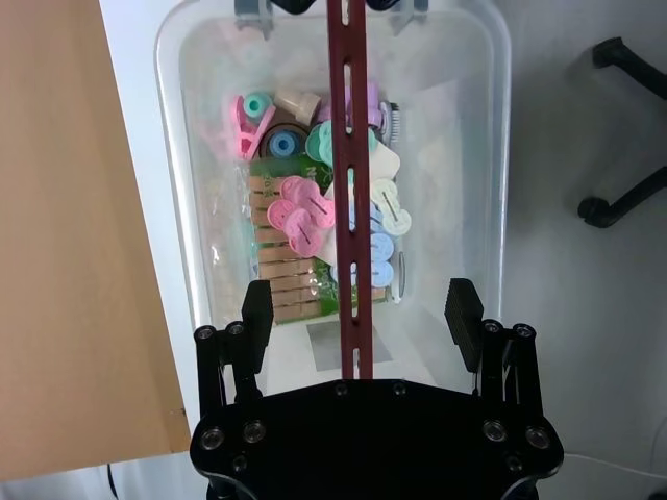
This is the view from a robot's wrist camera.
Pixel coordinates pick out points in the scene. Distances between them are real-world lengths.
Question: Find the distance between pixel 72,354 and pixel 100,323. Round it.
Answer: Roughly 0.05 metres

Question: Seen from the camera, which is farther off, pixel 387,109 or pixel 280,432?
Answer: Pixel 387,109

Question: Estimate the distance between the camera and pixel 100,323. Round it.
Answer: Roughly 0.42 metres

Question: What's the depth to pixel 311,274? Round it.
Answer: Roughly 0.36 metres

Question: Give the depth of pixel 72,354 relative to the camera. Round it.
Answer: Roughly 0.43 metres

Question: How far away does pixel 116,202 sit from the point where this was shot? Round it.
Answer: Roughly 0.40 metres

Question: Depth of pixel 342,454 from the viewer? Round it.
Answer: Roughly 0.10 metres

